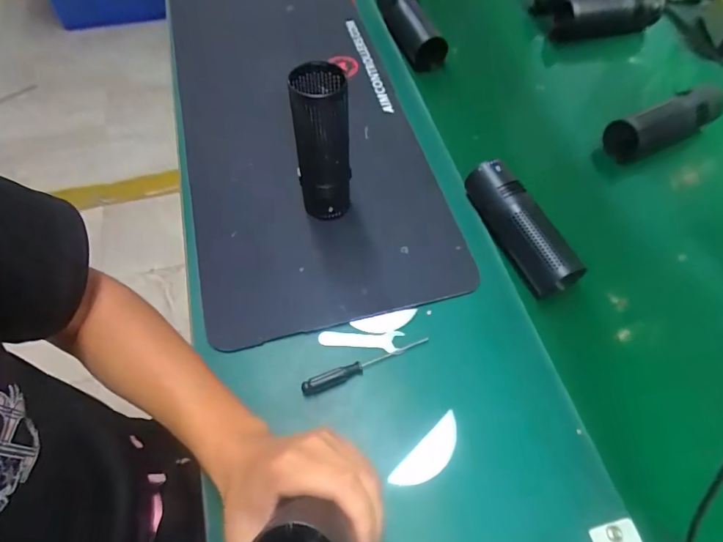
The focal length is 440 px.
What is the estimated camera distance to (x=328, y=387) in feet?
1.379

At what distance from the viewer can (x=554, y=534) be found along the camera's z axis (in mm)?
370

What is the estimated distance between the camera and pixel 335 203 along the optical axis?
0.484 m

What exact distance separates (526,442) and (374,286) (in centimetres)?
23.7

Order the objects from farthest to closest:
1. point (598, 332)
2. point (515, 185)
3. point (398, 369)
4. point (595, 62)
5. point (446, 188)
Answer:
point (598, 332), point (595, 62), point (446, 188), point (515, 185), point (398, 369)

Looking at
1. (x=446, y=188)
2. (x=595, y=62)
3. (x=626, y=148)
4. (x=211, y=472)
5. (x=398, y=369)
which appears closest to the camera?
(x=211, y=472)

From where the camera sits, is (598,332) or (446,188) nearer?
(446,188)

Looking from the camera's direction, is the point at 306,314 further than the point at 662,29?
No

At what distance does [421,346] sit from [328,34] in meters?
0.524

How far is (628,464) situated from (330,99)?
5.026ft

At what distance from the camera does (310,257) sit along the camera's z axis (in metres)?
0.545

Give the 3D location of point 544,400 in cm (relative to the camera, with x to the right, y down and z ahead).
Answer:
(17.8, 12.6, 42.6)

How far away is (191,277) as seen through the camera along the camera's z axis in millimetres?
462

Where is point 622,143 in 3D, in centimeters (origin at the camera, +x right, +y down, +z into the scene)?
(39.6, -19.3, 66.7)

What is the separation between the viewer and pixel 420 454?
0.385 meters

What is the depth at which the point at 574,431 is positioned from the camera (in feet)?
1.352

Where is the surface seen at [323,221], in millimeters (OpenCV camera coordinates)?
(-44, -57, 508)

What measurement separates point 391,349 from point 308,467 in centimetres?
19.0

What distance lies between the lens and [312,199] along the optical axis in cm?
48.7

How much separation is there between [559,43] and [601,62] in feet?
0.553

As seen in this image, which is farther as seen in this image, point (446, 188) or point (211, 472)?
point (446, 188)

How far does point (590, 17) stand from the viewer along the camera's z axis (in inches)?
33.46

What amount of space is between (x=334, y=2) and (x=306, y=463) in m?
0.580
